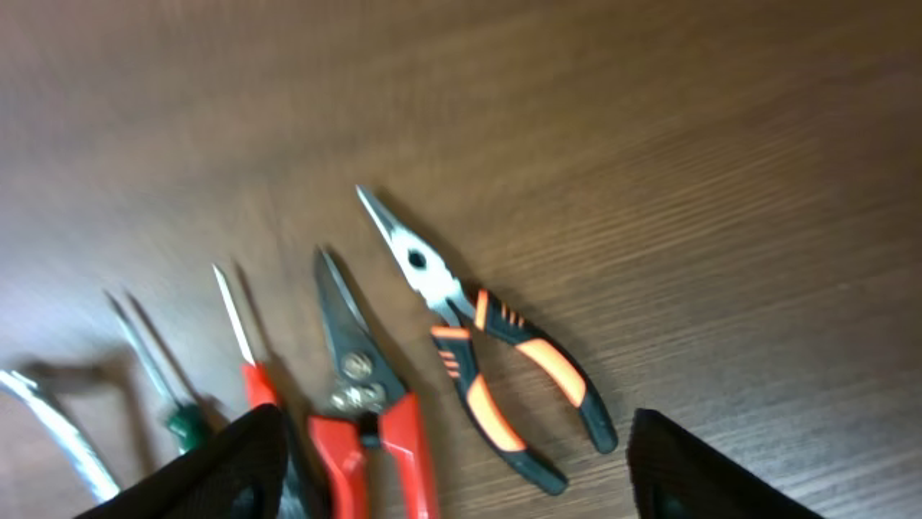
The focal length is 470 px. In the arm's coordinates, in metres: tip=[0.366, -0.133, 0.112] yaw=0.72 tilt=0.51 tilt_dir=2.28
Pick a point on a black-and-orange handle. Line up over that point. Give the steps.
Black-and-orange handle: at (497, 319)
Going straight down, the gripper lands at: (456, 357)
Offset right in the image ~ 0.018 m
Offset up in the image ~ 0.017 m
Image right, in the arm's axes = (cos(yaw), sin(yaw)) = (cos(0.72), sin(0.72)) = (0.752, 0.659)
Image up, in the arm's axes = (-sin(yaw), cos(yaw)) = (-0.659, 0.752)
Move = offset right * image right + offset up * image up = 0.018 * (0.752, 0.659) + 0.017 * (-0.659, 0.752) = (0.002, 0.025) m
New position = tip + move = (0.366, -0.133) + (0.002, 0.025) = (0.368, -0.108) m
Length of the move = sqrt(0.002**2 + 0.025**2) = 0.025 m
Lined up before moving (within 0.02 m)? 0.025 >= 0.02, so no
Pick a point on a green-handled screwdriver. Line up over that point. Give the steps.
Green-handled screwdriver: at (188, 424)
Going straight down, the gripper lands at: (456, 357)
Offset right in the image ~ -0.123 m
Offset up in the image ~ -0.033 m
Image right, in the arm's axes = (cos(yaw), sin(yaw)) = (cos(0.72), sin(0.72)) = (0.752, 0.659)
Image up, in the arm's axes = (-sin(yaw), cos(yaw)) = (-0.659, 0.752)
Move = offset right * image right + offset up * image up = -0.123 * (0.752, 0.659) + (-0.033) * (-0.659, 0.752) = (-0.071, -0.106) m
New position = tip + move = (0.366, -0.133) + (-0.071, -0.106) = (0.295, -0.239) m
Length of the move = sqrt((-0.071)**2 + (-0.106)**2) = 0.128 m
Lined up before moving (within 0.02 m)? 0.128 >= 0.02, so no
